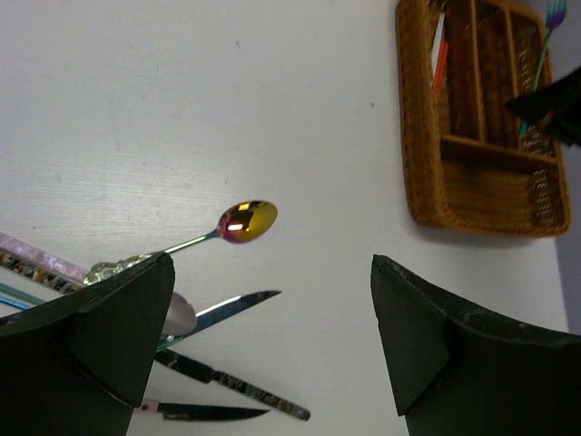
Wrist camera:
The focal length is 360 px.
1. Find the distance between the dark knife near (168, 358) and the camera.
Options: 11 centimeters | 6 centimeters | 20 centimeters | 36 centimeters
36 centimeters
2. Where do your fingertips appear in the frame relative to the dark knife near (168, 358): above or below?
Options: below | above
above
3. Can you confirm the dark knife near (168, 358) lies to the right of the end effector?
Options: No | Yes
No
